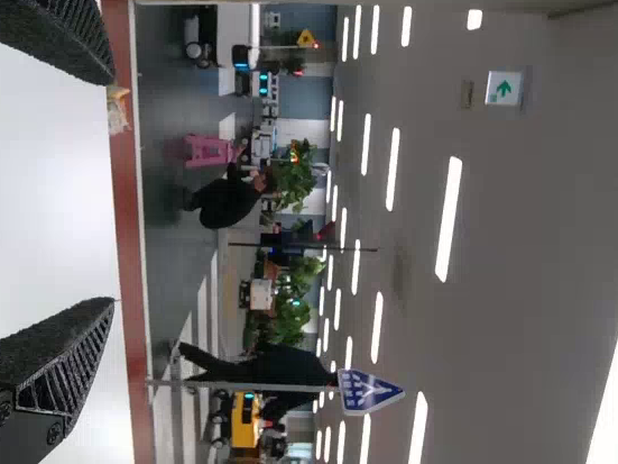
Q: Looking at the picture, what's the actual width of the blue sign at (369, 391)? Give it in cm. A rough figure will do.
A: My estimate is 48 centimetres.
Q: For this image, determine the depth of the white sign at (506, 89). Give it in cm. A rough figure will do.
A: Depth: 302 centimetres.
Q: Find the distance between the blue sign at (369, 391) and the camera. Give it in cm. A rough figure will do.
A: That's 341 centimetres.
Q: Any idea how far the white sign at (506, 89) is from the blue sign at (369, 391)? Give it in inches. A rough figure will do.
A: ~97 inches
